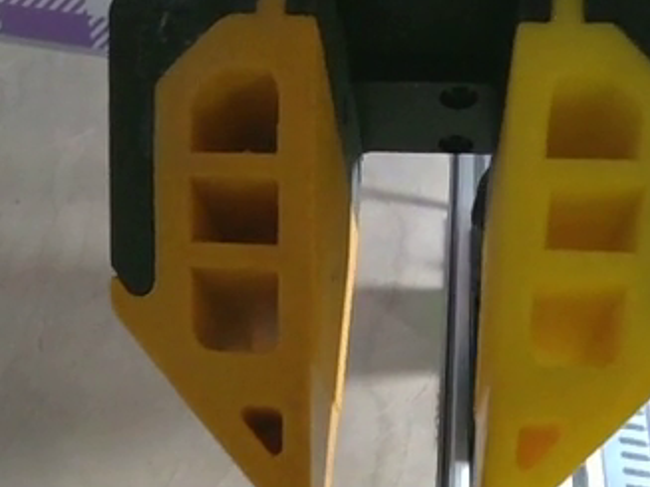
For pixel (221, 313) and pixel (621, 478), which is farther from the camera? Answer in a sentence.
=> Pixel (621, 478) sits farther back.
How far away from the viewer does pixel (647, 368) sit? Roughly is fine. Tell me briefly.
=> Around 0.09 m.
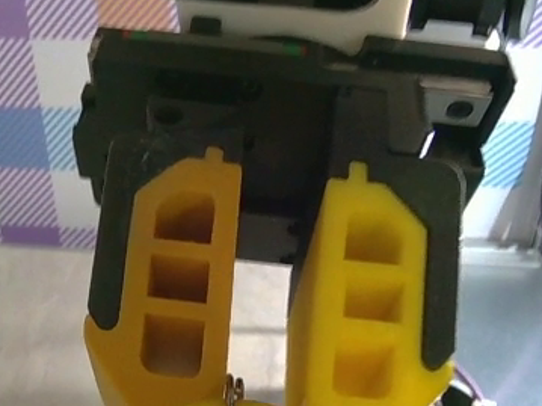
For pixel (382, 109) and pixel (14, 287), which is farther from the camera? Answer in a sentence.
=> Pixel (14, 287) sits farther back.
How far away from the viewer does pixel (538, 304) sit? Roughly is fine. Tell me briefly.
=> Around 0.68 m.
